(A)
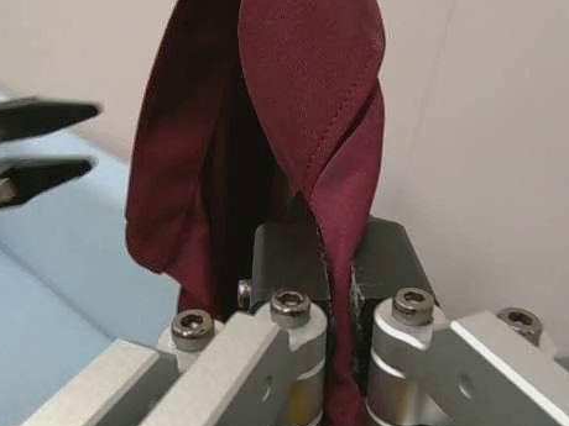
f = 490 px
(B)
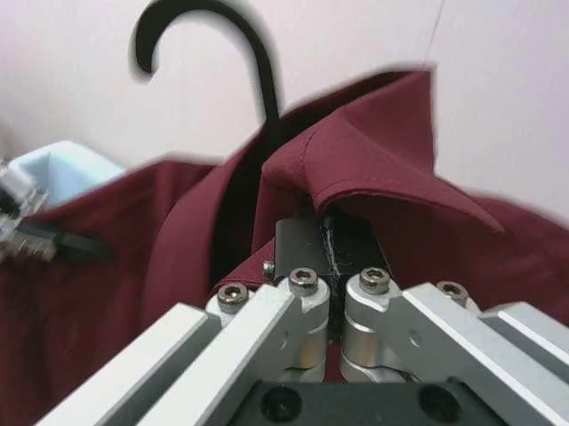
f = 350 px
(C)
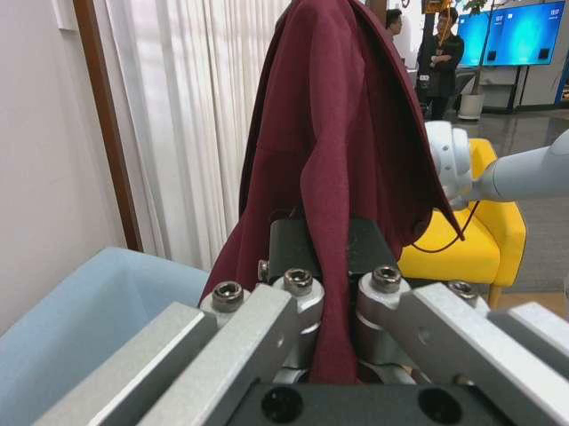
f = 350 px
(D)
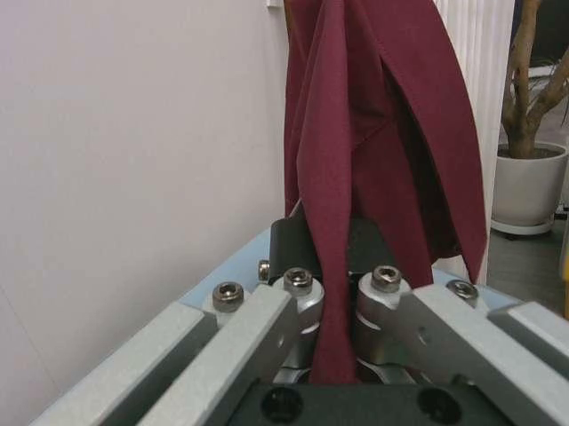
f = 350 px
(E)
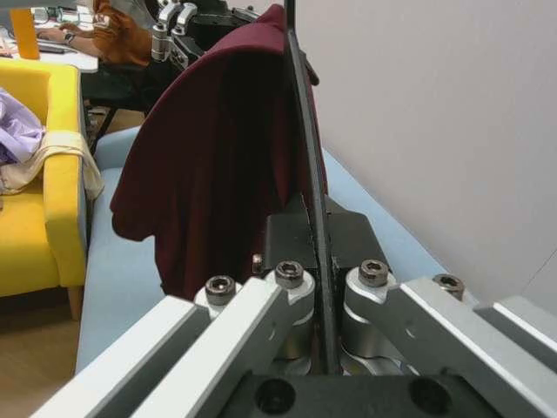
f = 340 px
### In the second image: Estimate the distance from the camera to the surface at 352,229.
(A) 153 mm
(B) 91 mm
(A)

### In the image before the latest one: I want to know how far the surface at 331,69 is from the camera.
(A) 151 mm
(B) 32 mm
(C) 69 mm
(A)

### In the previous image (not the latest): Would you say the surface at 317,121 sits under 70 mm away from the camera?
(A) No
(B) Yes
(A)

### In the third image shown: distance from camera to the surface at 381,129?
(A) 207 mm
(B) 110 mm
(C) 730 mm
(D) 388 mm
(A)

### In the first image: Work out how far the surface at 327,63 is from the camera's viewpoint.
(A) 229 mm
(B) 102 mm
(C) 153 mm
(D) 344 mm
(C)

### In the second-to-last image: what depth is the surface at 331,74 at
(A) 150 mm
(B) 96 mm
(A)

